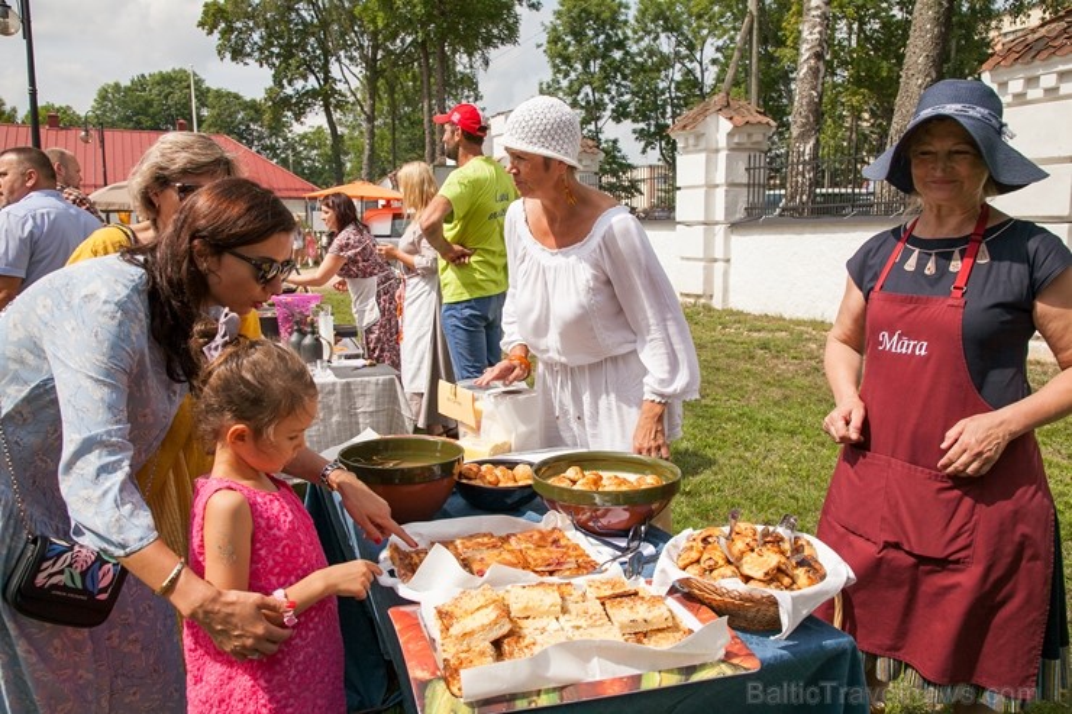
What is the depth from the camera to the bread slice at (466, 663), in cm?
122.5
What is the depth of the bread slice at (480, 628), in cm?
129.5
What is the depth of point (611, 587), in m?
1.468
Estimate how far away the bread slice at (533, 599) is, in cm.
140.5
